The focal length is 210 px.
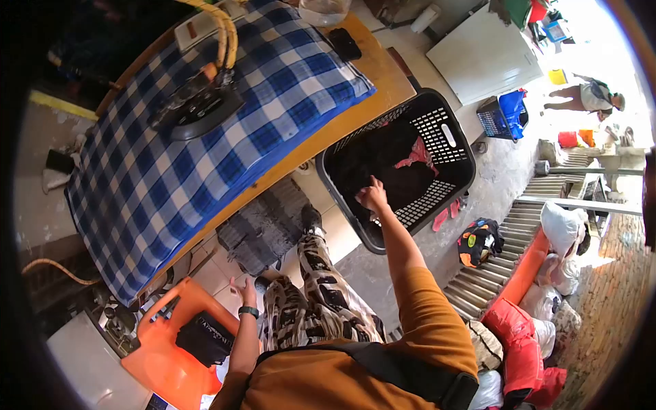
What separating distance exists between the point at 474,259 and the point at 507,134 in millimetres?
1028

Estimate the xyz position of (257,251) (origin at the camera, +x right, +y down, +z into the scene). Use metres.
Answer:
(-0.403, 0.266, 1.146)

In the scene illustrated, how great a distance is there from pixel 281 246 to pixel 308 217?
236mm

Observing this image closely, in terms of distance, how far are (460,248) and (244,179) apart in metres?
1.554

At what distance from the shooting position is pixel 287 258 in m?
1.196

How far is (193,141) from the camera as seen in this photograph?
1.310ft

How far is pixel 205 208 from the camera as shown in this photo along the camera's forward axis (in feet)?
1.403

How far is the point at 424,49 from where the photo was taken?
1156 mm

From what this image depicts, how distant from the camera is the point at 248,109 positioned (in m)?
0.411

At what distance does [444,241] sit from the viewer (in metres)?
1.368

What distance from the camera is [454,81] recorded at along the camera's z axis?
1.165 meters

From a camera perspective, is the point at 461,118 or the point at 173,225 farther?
the point at 461,118

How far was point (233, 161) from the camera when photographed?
16.54 inches

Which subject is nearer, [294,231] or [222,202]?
[222,202]

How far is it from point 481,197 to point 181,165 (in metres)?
1.864

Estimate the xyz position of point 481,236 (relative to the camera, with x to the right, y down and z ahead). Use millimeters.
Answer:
(1116, 242, 1238)

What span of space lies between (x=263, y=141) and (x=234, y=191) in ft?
0.414

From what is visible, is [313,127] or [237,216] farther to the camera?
[237,216]

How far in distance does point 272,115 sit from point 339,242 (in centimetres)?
93.5

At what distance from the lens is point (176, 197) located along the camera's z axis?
0.402m

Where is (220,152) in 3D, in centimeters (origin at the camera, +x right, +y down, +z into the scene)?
(-23.9, -11.5, 41.4)
